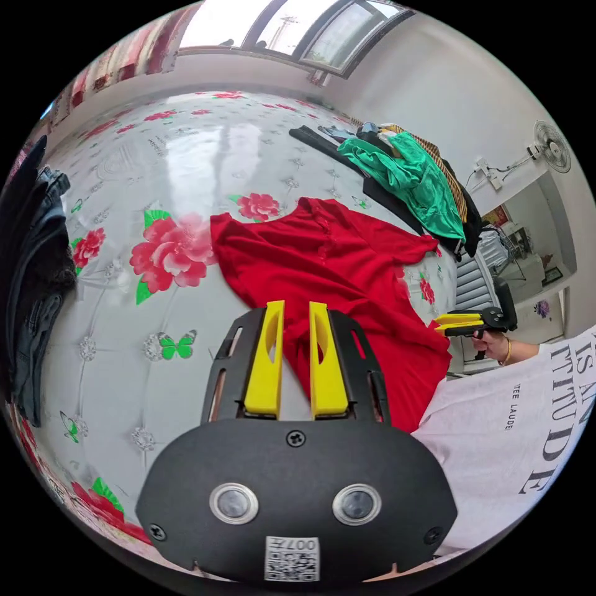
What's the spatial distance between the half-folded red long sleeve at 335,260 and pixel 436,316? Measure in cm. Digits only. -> 29.7
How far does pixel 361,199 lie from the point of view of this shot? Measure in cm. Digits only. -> 37.7
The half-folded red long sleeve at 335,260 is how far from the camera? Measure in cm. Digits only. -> 26.2
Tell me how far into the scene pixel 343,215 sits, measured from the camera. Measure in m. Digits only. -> 0.291
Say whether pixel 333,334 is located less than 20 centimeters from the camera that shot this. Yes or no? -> yes
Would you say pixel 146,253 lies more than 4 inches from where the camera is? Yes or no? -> yes
